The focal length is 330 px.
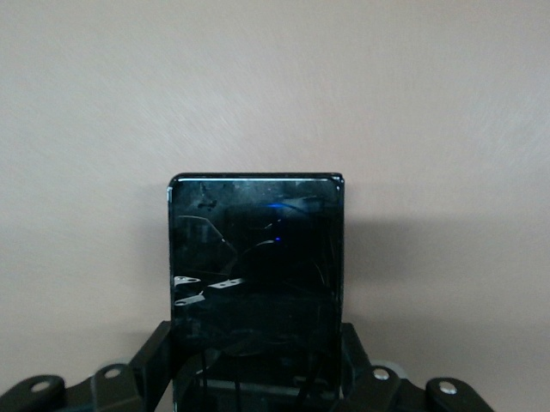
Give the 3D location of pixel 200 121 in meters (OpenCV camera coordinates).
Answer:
(-0.036, -0.041, 0.155)

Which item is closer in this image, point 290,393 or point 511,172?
point 290,393

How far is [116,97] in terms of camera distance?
153 millimetres

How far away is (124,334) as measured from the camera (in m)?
0.16

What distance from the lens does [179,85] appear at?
0.503 ft

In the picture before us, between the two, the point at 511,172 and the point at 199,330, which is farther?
the point at 511,172

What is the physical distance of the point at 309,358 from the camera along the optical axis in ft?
0.43

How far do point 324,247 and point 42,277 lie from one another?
0.441ft

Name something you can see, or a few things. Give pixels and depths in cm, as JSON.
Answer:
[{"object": "black slab phone", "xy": [256, 257], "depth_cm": 13.1}]

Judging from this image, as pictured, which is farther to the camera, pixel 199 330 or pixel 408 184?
pixel 408 184

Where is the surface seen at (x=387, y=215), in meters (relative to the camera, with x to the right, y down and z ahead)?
(0.053, 0.003, 0.161)

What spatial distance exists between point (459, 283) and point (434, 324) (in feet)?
0.08

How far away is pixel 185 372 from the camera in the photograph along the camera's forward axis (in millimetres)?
136

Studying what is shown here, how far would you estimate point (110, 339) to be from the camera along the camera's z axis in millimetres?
160

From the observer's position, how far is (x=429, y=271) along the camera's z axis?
0.536 feet

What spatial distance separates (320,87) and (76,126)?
11.5cm

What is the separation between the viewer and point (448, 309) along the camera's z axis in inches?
6.50
